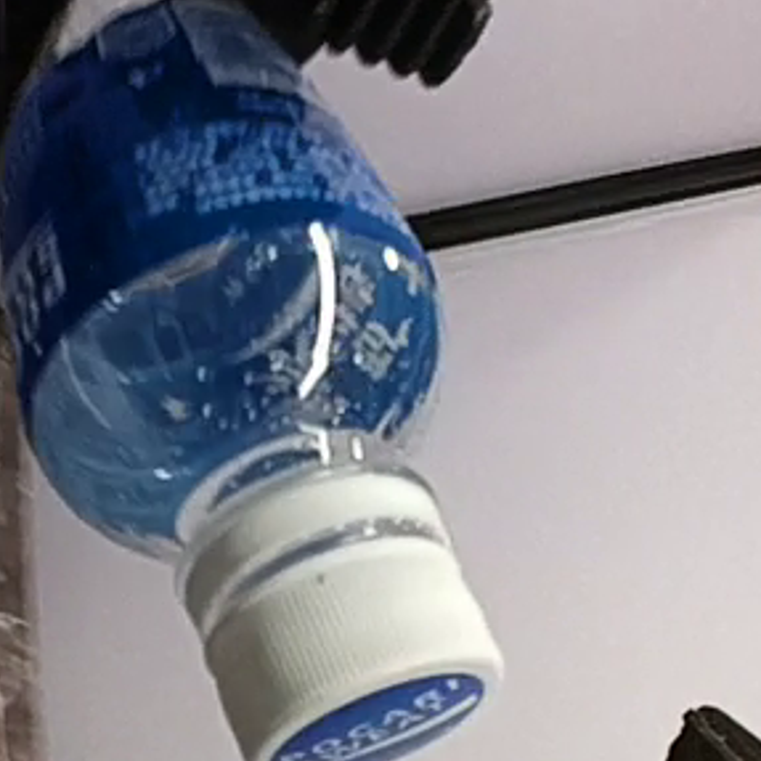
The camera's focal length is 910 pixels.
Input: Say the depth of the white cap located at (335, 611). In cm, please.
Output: 8.4 cm
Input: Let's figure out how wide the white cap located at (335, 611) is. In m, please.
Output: 0.028 m
